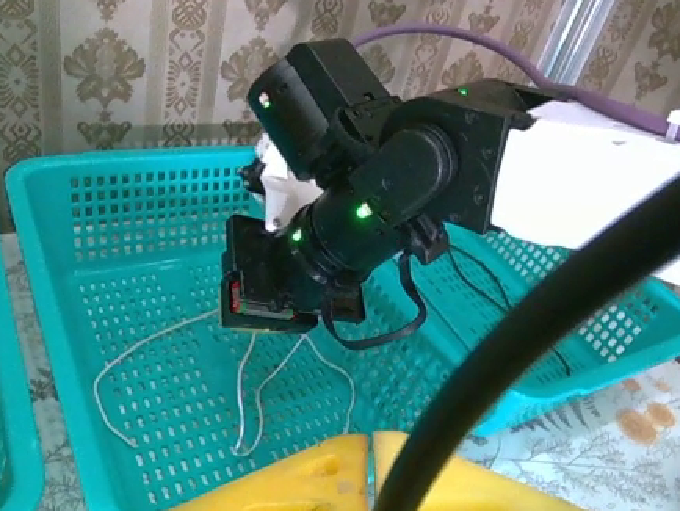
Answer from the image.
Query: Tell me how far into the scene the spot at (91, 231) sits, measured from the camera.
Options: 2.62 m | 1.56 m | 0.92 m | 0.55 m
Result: 0.55 m
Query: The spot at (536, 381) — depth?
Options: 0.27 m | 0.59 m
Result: 0.59 m
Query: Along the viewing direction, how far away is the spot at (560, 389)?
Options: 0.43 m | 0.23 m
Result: 0.43 m
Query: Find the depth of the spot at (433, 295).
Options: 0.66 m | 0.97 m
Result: 0.66 m
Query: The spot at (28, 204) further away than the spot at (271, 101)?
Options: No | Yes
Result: Yes
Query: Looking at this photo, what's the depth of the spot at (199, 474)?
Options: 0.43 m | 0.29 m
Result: 0.43 m
